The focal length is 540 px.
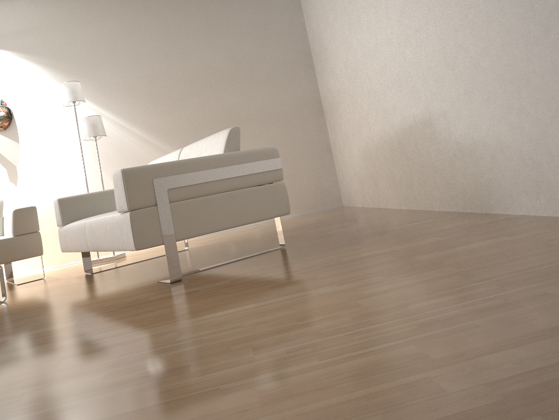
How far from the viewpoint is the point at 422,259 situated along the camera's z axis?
6.35 feet

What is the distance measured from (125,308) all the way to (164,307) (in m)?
0.25

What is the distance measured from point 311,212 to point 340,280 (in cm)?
388

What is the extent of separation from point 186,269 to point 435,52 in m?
1.86

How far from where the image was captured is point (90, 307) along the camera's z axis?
243 centimetres

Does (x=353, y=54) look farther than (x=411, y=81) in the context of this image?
Yes

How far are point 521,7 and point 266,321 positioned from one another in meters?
1.62

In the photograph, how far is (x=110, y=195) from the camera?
4.08 meters

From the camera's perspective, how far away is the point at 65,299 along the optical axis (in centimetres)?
287

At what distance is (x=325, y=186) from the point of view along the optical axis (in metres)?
5.77

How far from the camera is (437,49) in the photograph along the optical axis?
2875 mm

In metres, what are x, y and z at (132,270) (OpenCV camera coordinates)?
(-0.96, 0.39, 3.61)

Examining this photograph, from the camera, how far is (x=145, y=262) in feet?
13.2

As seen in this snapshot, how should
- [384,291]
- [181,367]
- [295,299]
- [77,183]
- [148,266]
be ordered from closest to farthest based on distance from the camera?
1. [181,367]
2. [384,291]
3. [295,299]
4. [148,266]
5. [77,183]

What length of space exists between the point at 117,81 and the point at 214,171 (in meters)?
3.21

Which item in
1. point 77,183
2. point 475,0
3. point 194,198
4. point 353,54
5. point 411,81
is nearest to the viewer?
point 475,0

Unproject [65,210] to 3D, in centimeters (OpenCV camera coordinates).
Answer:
(-153, 0, 391)

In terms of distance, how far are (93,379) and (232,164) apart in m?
1.66

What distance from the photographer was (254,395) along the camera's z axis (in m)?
1.01

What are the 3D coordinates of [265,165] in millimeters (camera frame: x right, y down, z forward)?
(-75, -245, 2952)

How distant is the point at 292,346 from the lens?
4.10 feet

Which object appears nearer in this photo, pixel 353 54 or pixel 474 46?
pixel 474 46

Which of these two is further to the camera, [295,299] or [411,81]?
[411,81]
